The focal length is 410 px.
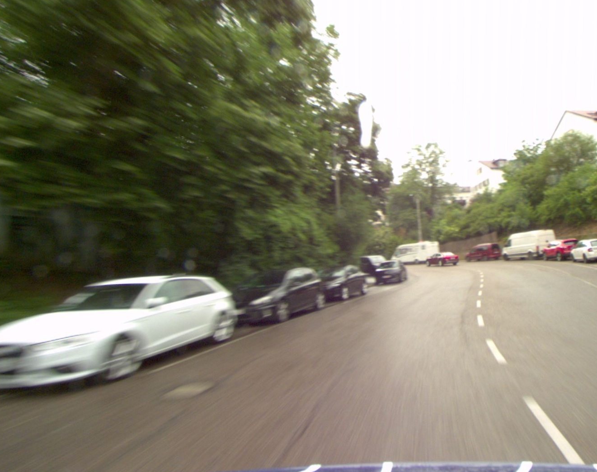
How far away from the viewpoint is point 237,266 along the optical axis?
61.1ft

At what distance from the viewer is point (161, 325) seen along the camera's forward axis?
281 inches

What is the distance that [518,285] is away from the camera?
15.8 meters

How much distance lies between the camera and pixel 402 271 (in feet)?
87.1

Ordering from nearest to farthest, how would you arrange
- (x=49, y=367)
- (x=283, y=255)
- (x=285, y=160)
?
1. (x=49, y=367)
2. (x=285, y=160)
3. (x=283, y=255)

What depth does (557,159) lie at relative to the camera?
1644 inches

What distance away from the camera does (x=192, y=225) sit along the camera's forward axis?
1945cm

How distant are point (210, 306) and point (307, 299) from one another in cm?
446

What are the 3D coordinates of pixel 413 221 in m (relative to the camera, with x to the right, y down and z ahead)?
(22.11, -2.71, 75.28)

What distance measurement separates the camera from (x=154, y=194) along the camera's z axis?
13.6 metres

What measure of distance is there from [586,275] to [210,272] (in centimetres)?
1704

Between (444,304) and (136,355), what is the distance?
29.7 feet

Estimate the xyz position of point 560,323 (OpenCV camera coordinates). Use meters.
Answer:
(5.72, 1.88, 7.90)

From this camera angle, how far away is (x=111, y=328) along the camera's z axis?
642 cm

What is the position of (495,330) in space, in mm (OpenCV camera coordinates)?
(4129, 1957, 7833)

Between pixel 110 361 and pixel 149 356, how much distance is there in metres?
0.75

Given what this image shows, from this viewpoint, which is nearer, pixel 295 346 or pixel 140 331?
pixel 140 331

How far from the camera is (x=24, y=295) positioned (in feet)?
40.9

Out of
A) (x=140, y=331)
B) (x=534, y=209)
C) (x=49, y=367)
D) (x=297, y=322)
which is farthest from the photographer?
(x=534, y=209)

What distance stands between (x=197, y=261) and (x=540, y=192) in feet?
134

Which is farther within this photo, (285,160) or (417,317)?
(285,160)

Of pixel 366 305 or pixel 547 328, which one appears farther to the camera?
pixel 366 305

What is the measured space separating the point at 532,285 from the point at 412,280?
1088 centimetres
